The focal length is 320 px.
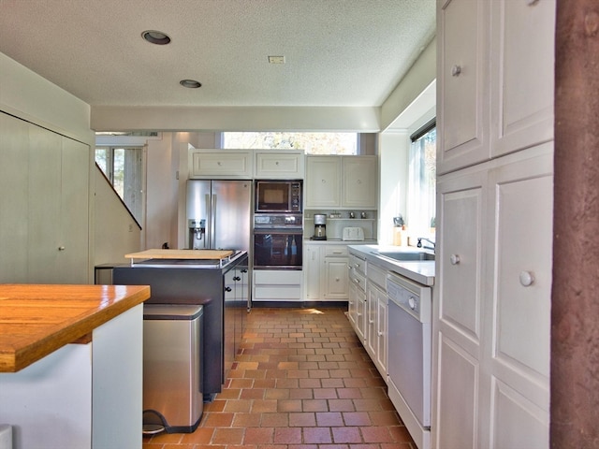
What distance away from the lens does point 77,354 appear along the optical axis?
2.66 ft

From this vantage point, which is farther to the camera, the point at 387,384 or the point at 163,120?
the point at 163,120

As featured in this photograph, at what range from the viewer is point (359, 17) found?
7.01ft

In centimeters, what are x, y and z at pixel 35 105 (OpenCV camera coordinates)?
(-252, -114, 306)

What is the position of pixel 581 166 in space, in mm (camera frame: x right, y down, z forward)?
(526, -109, 600)

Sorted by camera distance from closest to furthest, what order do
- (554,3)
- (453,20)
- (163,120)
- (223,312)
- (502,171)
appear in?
(554,3) → (502,171) → (453,20) → (223,312) → (163,120)

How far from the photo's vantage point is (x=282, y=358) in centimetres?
280

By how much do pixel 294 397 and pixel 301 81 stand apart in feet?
8.96

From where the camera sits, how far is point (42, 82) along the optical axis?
3.14 metres

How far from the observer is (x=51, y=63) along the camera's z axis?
111 inches

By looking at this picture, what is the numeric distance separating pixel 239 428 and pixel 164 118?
345cm

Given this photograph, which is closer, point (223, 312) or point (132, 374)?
point (132, 374)

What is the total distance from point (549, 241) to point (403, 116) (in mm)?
2788

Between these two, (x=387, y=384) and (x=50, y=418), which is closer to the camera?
(x=50, y=418)

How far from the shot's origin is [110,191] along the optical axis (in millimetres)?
4180

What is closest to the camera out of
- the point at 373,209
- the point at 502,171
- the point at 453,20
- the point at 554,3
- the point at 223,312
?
the point at 554,3

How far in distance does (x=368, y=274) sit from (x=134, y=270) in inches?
68.1

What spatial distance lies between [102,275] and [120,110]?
6.47 ft

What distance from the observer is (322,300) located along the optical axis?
4.52 m

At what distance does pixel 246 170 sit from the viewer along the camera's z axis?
4492 mm

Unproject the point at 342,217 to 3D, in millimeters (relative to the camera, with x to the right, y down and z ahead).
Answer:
(640, -105, 4836)

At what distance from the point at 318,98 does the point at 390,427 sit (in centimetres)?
309

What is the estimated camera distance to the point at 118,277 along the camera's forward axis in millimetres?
2055
